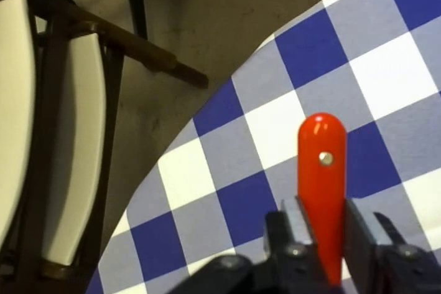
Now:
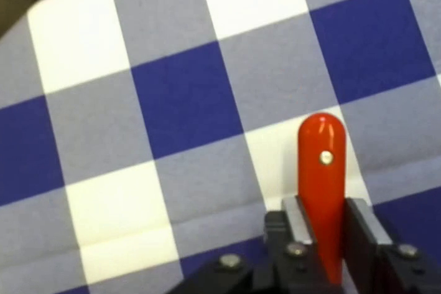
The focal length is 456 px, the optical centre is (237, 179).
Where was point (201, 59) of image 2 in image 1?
[256, 182]
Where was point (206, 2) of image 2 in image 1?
[256, 145]
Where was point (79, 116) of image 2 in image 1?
[191, 222]
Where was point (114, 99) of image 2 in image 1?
[209, 210]
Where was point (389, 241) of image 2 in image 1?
on the gripper
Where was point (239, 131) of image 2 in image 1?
hidden
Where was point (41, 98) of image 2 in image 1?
[169, 213]
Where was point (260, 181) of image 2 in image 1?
hidden
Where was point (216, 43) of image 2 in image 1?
[263, 171]
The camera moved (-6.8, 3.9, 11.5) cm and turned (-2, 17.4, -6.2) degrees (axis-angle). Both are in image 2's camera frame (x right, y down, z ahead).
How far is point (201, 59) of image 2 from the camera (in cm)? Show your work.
Same point in image 1: (256, 182)
Lens distortion: small
Corrected for the turn = (256, 182) rotated by (2, -17.4, 6.2) degrees = (115, 160)
Disparity in y = 160 - 59 = 101 px
Pixels from centre = 160 - 179 = -19 px
Depth = (focal length * move down - pixels from centre * move ahead) / disparity = (456 * 3.9 - (-19) * 11.5) / 101 = (1778.4 - (-218.5)) / 101 = 1996.9 / 101 = 19.8 cm
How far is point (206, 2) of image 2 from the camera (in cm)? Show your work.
Same point in image 1: (256, 145)
Lens distortion: small
Corrected for the turn = (256, 145) rotated by (2, -17.4, 6.2) degrees = (119, 122)
Disparity in y = 122 - 2 = 120 px
Pixels from centre = 122 - 179 = -57 px
Depth = (focal length * move down - pixels from centre * move ahead) / disparity = (456 * 3.9 - (-57) * 11.5) / 120 = (1778.4 - (-655.5)) / 120 = 2433.9 / 120 = 20.3 cm
